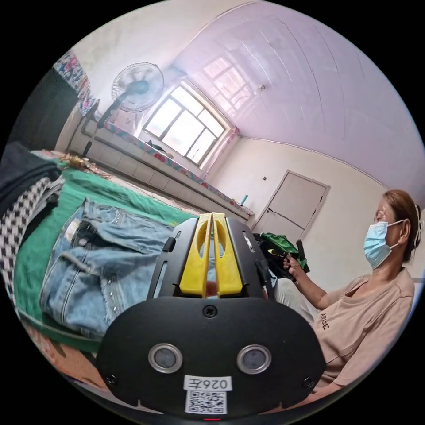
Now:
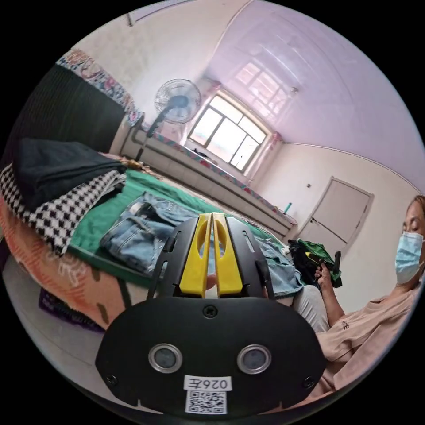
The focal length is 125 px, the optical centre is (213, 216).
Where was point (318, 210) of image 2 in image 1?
[274, 200]
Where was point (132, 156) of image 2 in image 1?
[79, 151]
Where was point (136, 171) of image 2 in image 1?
[78, 170]
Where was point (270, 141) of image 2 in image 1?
[228, 135]
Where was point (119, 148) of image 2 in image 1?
[67, 142]
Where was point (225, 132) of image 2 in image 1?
[182, 124]
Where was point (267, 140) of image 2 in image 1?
[225, 134]
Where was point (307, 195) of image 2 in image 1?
[263, 187]
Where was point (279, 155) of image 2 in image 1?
[235, 149]
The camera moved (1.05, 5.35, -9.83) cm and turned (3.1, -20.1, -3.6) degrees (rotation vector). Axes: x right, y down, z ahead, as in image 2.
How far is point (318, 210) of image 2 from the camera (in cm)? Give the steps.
Same point in image 1: (274, 200)
Lens distortion: too large to triangulate
Depth by eye ~ 218.2 cm
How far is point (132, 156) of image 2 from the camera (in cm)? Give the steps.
Same point in image 1: (79, 151)
Lens distortion: too large to triangulate
Depth by eye ~ 127.0 cm
